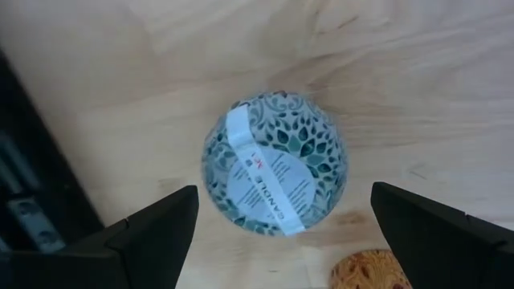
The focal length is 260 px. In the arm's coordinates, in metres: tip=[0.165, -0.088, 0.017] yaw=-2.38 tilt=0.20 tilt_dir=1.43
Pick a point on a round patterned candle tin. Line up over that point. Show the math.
Round patterned candle tin: at (274, 157)
Where the gripper would land: (283, 192)
Error right in the picture ~ -0.004 m
Error up in the picture ~ 0.019 m
Picture right, in the arm's axes = (cos(yaw), sin(yaw)) = (cos(-2.38), sin(-2.38)) = (-0.724, -0.690)
Picture up, in the arm's axes = (-sin(yaw), cos(yaw)) = (0.690, -0.724)
Move = error right * picture right + error up * picture up = -0.004 * (-0.724, -0.690) + 0.019 * (0.690, -0.724) = (0.016, -0.011) m
Goal = tip + move = (0.165, -0.088) + (0.016, -0.011) = (0.181, -0.099) m
Length of the move = sqrt(0.016**2 + (-0.011)**2) = 0.019 m
Lined up before moving (within 0.02 m)? 0.019 < 0.02, so yes
